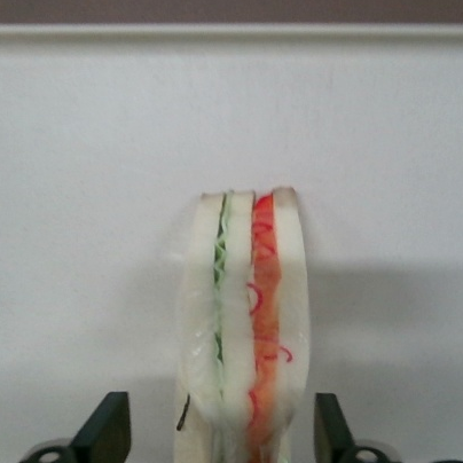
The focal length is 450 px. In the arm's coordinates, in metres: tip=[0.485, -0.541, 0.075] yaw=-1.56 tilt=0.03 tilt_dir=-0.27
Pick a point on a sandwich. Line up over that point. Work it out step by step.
Sandwich: pixel (244, 331)
Going straight down, the gripper lands at: (224, 409)
Error right in the picture ≈ 0.007 m
Error up in the picture ≈ 0.028 m
Picture right, in the arm's axes = (cos(yaw), sin(yaw)) = (cos(-1.56), sin(-1.56)) = (0.011, -1.000)
Picture up, in the arm's axes = (-sin(yaw), cos(yaw)) = (1.000, 0.011)
Move = error right · picture right + error up · picture up = 0.007 · (0.011, -1.000) + 0.028 · (1.000, 0.011) = (0.028, -0.007) m
Goal = tip + move = (0.485, -0.541) + (0.028, -0.007) = (0.513, -0.548) m
Distance to move = √(0.028² + (-0.007)²) = 0.029 m
Lined up already (within 0.02 m)? 0.029 ≥ 0.02, so no
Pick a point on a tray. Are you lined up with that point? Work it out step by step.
Tray: pixel (26, 216)
Going straight down, the gripper lands at: (224, 409)
Error right in the picture ≈ -0.100 m
Error up in the picture ≈ 0.071 m
Picture right, in the arm's axes = (cos(yaw), sin(yaw)) = (cos(-1.56), sin(-1.56)) = (0.011, -1.000)
Picture up, in the arm's axes = (-sin(yaw), cos(yaw)) = (1.000, 0.011)
Move = error right · picture right + error up · picture up = -0.100 · (0.011, -1.000) + 0.071 · (1.000, 0.011) = (0.070, 0.101) m
Goal = tip + move = (0.485, -0.541) + (0.070, 0.101) = (0.555, -0.440) m
Distance to move = √(0.070² + 0.101²) = 0.123 m
Lined up (within 0.02 m)? 0.123 ≥ 0.02, so no
